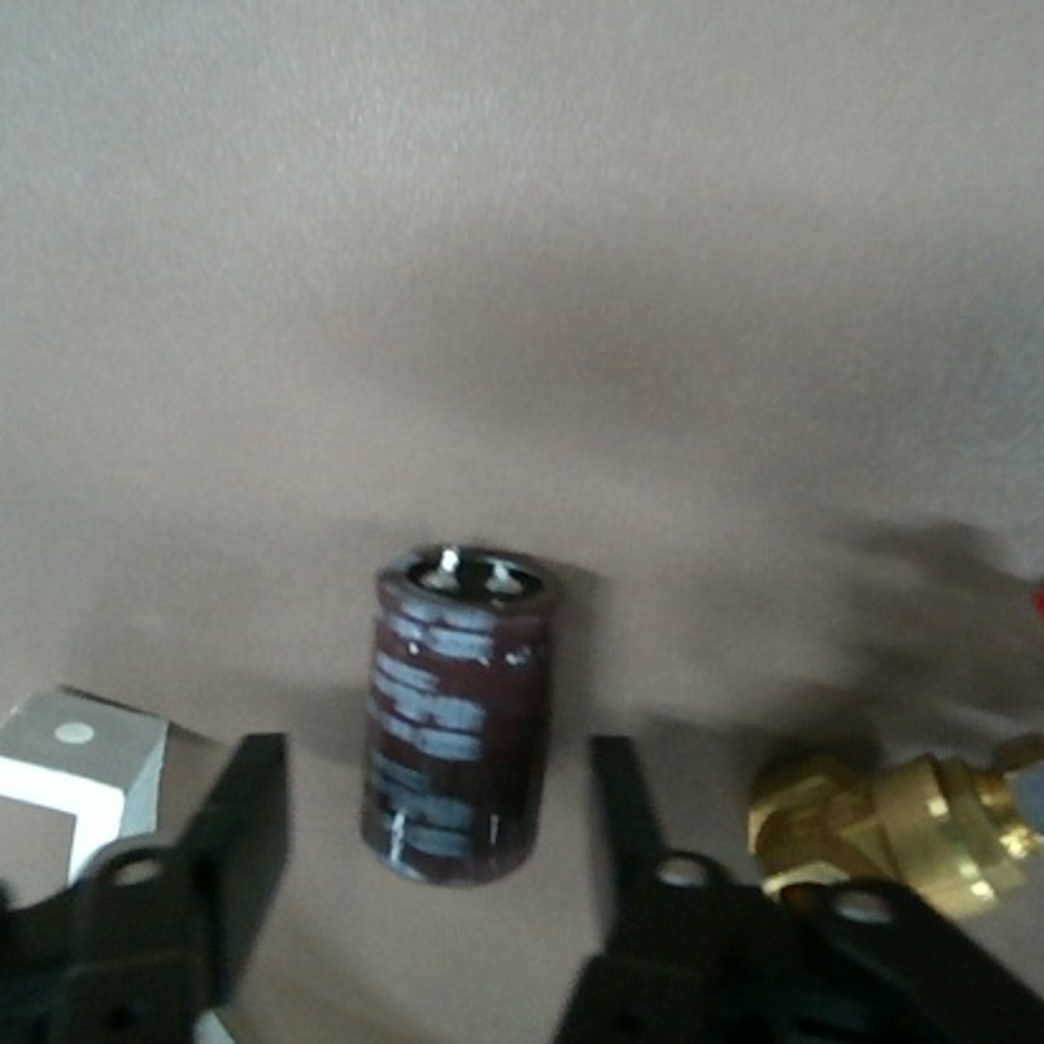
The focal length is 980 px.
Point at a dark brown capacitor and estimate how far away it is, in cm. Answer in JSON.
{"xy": [461, 704], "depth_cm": 14.5}
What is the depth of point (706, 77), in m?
0.15
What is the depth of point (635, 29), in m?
0.15
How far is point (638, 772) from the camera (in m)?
0.15
